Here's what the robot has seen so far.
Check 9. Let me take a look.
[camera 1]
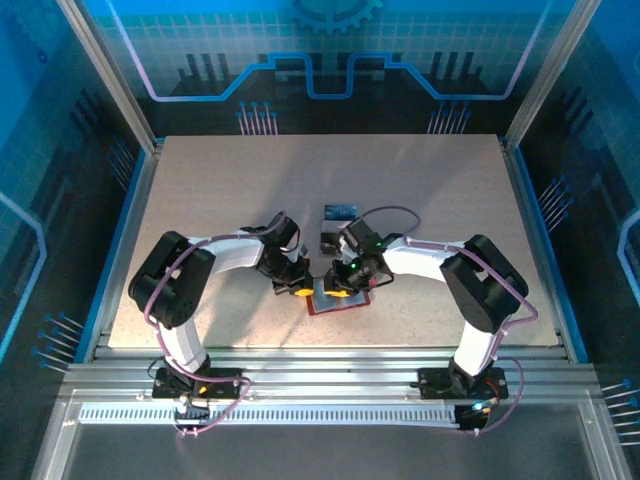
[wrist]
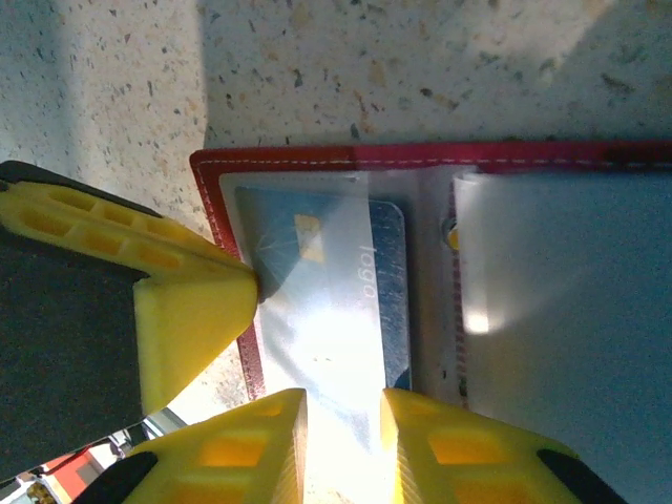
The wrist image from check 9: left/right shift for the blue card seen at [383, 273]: Right: 0.8 centimetres
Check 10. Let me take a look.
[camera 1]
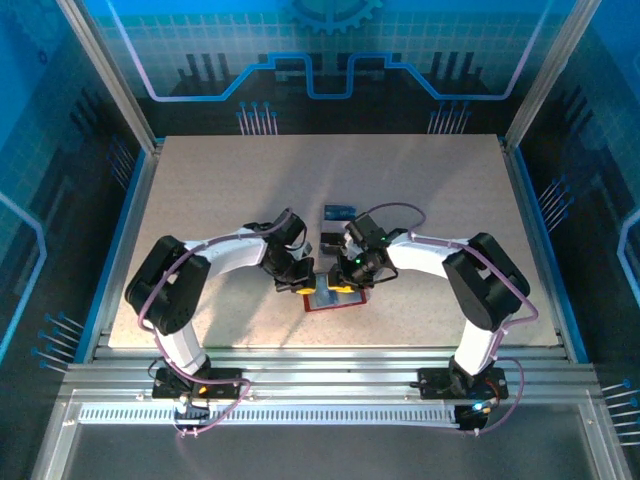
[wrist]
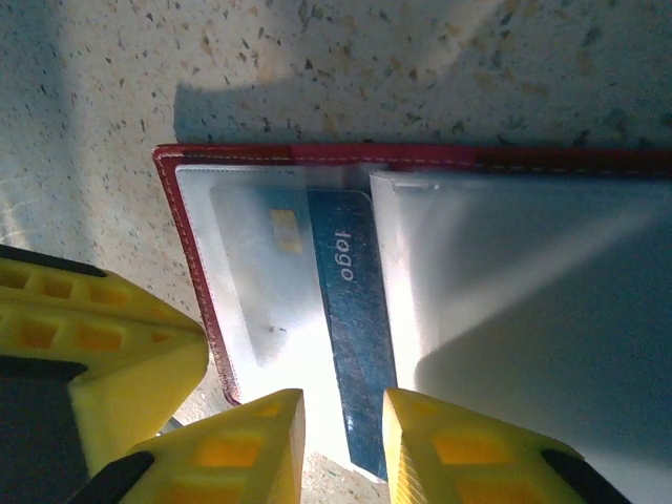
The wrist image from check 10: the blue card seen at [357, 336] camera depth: 10.6 centimetres
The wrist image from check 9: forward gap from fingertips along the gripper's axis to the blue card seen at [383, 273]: 0.7 centimetres
